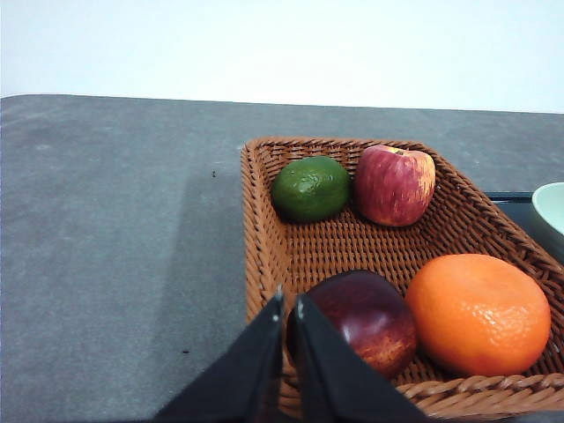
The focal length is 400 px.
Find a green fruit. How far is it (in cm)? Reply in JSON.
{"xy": [310, 187], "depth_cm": 33.9}
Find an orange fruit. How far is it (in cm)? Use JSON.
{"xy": [478, 312], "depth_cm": 21.1}
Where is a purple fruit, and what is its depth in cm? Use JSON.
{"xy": [366, 320], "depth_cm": 19.8}
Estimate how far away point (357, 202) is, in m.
0.368
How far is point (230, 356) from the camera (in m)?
0.088
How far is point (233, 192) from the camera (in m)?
0.435
